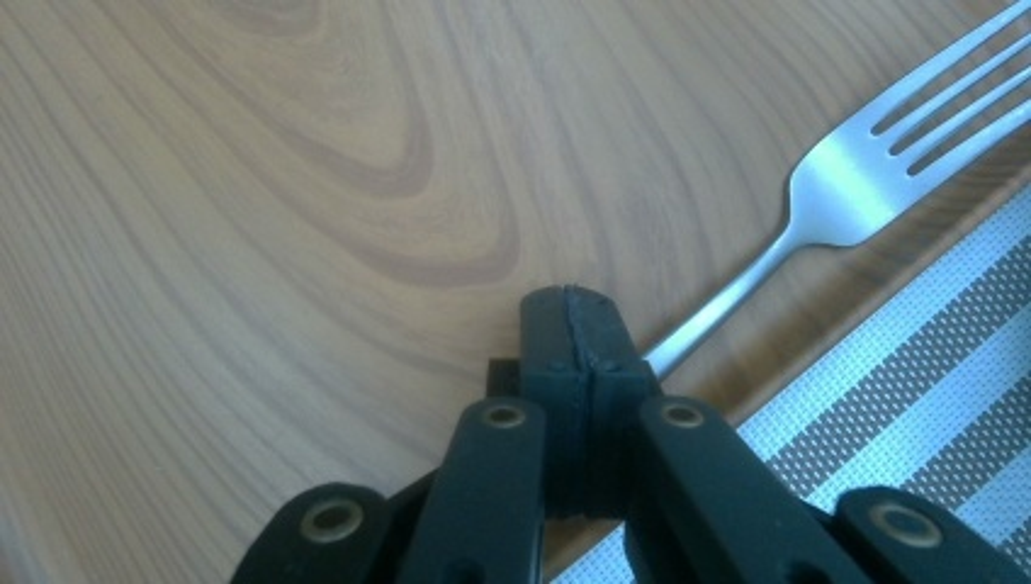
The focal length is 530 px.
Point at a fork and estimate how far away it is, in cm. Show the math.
Position in the image: (864, 176)
Edges: (814, 148), (876, 233)
Size in pixels = √((876 − 814)² + (233 − 148)²) = 105 px
Real size ≈ 2.3 cm
Depth = focal length × real size ÷ size in pixels = 530 × 2.3 ÷ 105 = 11.6 cm
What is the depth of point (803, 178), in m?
0.116
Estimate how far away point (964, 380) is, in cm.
11.7
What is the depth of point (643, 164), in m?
0.117
